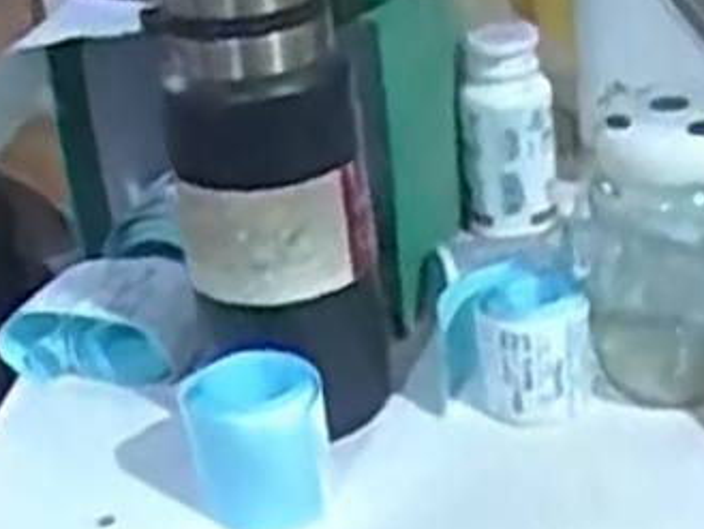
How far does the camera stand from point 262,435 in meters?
0.614

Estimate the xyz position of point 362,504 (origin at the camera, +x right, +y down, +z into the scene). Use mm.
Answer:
(4, 96, 629)

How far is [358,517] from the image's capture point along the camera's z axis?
2.056ft

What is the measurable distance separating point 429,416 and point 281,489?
88 millimetres

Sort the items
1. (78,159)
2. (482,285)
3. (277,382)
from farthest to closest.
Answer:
1. (78,159)
2. (482,285)
3. (277,382)

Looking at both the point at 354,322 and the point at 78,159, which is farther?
the point at 78,159

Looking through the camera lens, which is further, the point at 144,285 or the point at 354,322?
the point at 144,285

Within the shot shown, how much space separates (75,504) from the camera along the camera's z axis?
2.202 ft

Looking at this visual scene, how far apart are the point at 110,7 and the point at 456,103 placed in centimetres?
19.0

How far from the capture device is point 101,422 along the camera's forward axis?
0.721m

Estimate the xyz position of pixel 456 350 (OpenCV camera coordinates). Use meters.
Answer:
(0.047, 0.038, 0.703)

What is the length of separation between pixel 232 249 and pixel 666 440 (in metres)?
0.199

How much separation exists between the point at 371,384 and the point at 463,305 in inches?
2.13

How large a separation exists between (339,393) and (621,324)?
0.135 metres

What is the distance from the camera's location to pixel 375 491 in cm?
63.4

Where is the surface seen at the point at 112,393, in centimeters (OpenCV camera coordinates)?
(-11.3, 6.1, 75.0)

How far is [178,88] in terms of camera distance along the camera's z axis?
0.629 meters

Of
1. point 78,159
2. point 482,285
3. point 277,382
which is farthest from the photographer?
point 78,159

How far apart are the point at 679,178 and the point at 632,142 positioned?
0.079 feet

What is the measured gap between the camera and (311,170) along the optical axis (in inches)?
25.10

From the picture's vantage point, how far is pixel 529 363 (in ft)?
2.178

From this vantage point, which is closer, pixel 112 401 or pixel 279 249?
pixel 279 249

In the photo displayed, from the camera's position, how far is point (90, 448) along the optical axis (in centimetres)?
70.6
